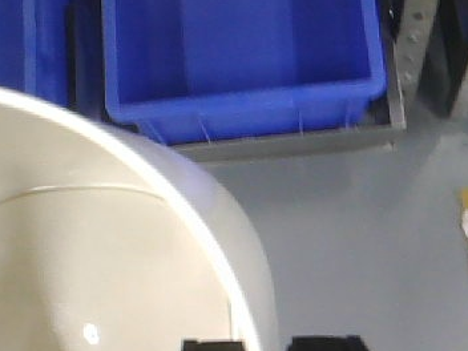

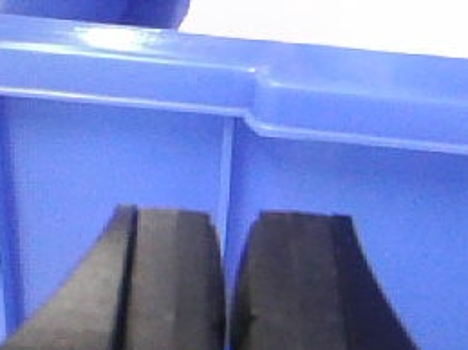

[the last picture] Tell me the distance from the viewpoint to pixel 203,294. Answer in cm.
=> 9.9 centimetres
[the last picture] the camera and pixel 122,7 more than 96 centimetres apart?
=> no
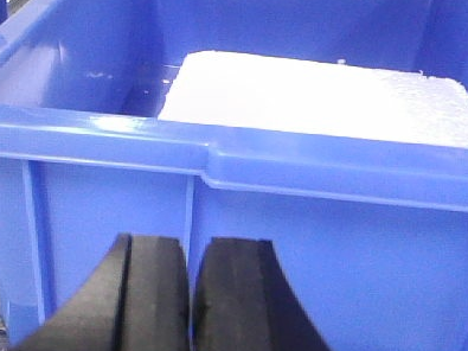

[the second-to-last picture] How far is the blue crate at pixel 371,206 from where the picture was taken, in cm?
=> 24.5 centimetres
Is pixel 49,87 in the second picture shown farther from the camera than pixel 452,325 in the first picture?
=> no
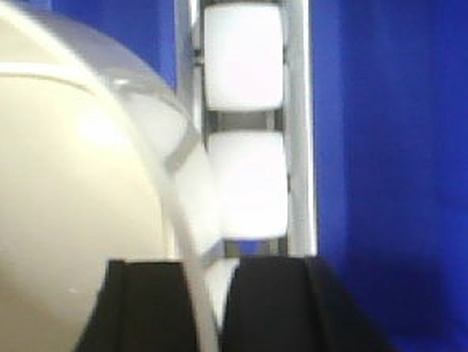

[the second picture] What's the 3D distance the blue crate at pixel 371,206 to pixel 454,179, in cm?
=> 2.3 centimetres
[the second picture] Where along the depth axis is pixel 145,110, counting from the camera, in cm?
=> 22.9 centimetres
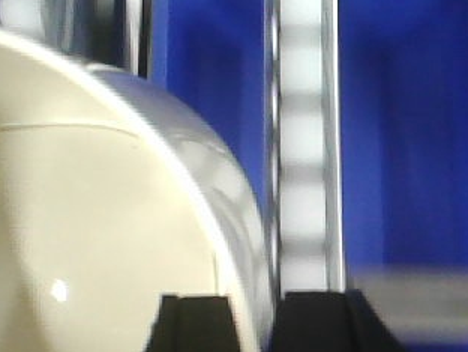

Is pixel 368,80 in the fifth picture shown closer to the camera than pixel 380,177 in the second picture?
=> no
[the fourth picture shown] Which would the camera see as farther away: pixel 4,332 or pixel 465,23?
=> pixel 465,23
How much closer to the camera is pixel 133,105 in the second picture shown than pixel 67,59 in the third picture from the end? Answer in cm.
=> 14.8 centimetres
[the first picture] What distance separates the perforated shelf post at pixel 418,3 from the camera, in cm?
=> 89.4 centimetres
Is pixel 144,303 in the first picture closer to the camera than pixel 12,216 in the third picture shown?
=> yes
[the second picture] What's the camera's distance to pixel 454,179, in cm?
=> 23.7 centimetres
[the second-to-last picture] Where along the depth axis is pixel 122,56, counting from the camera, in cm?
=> 13.3 centimetres
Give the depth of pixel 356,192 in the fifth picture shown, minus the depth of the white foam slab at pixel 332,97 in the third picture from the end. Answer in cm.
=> 37.9 centimetres
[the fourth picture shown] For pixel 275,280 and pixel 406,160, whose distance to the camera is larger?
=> pixel 406,160
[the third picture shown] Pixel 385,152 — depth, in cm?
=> 21.6 centimetres
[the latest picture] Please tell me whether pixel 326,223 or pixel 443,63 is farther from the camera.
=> pixel 443,63
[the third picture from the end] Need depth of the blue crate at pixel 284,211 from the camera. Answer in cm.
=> 23.7 centimetres
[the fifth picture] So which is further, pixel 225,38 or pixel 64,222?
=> pixel 225,38
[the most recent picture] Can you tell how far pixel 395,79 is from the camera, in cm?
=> 85.5 centimetres
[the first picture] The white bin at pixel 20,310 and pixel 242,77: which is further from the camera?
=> pixel 242,77
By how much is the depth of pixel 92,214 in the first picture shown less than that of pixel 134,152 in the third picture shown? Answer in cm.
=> 2.7 centimetres
